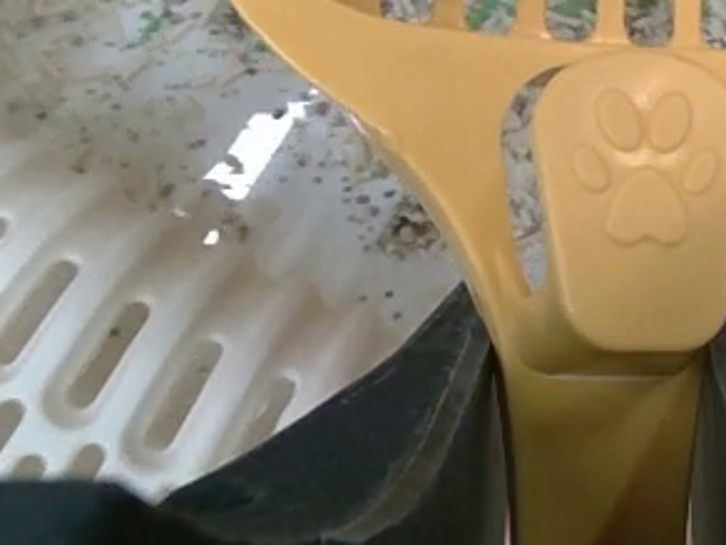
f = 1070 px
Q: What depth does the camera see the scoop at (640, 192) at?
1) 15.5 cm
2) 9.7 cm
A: 2) 9.7 cm
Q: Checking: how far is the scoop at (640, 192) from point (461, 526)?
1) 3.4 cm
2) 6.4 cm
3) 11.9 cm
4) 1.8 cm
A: 1) 3.4 cm
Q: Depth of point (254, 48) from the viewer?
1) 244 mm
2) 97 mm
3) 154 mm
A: 1) 244 mm
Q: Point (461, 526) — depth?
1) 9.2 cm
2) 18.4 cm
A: 1) 9.2 cm
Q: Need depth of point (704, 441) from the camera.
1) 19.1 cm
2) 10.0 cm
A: 2) 10.0 cm
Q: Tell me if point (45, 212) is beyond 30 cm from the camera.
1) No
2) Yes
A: 1) No
